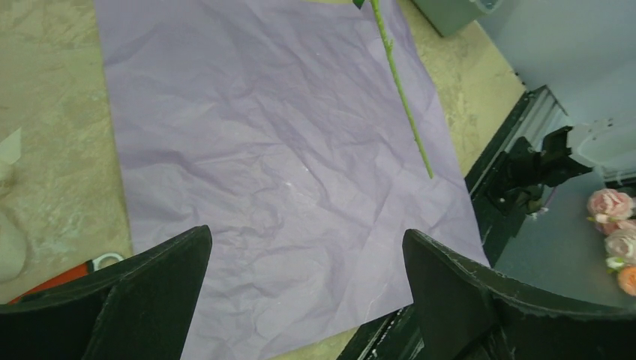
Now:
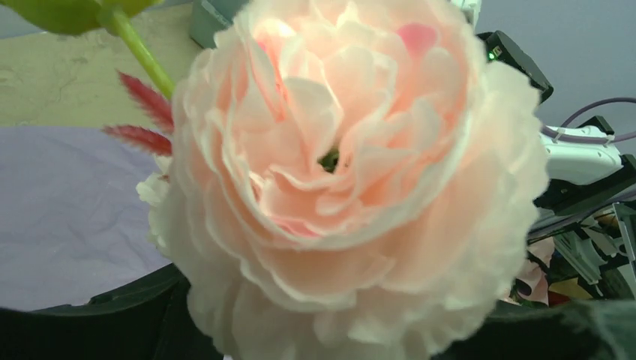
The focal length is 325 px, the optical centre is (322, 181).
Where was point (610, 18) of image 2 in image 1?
out of view
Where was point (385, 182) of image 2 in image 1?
moved
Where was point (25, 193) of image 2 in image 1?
[182, 52]
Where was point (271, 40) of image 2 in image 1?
out of view
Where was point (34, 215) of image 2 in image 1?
[189, 73]
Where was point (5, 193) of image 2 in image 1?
[167, 50]
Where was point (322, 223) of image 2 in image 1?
moved
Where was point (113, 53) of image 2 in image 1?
out of view
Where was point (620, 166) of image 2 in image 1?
out of view
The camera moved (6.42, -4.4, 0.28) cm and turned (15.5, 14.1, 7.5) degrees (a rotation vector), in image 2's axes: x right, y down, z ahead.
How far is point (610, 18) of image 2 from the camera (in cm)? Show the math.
Match in image 1: out of view, so can't triangulate
Estimated depth ≈ 57.4 cm
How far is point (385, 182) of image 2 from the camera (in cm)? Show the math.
Match in image 1: it moved, so can't triangulate
Estimated depth ≈ 6.1 cm
